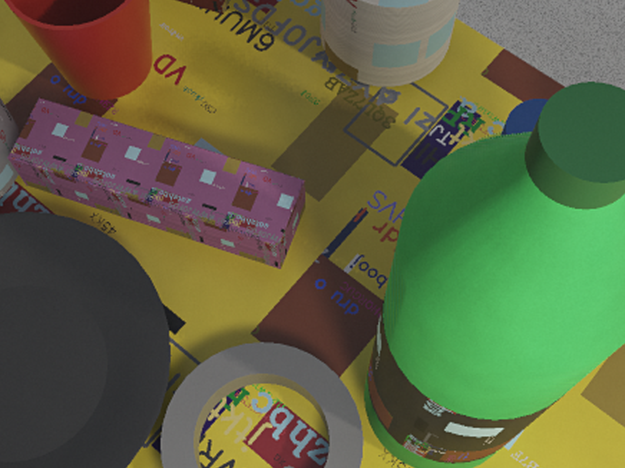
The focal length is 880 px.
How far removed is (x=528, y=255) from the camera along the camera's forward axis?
0.852 ft

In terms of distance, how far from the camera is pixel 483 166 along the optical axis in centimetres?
27.5

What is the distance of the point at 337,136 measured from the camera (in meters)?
0.588

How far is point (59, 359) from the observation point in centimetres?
52.3

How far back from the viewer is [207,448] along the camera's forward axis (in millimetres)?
506

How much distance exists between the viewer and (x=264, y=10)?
2.063 ft

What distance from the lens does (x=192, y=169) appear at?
534 mm

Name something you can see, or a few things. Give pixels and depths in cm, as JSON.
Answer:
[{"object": "box", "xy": [159, 182], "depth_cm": 53.0}, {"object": "bottle", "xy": [513, 279], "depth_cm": 26.7}]
